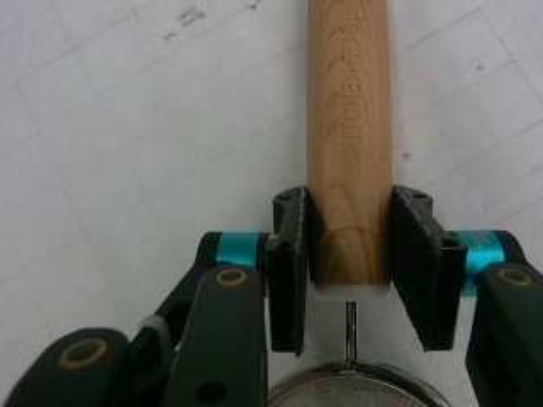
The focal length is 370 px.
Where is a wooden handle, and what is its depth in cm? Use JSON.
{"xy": [348, 72], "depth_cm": 8.8}
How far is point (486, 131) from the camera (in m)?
0.11
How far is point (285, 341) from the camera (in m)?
0.07
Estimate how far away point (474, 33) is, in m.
0.11
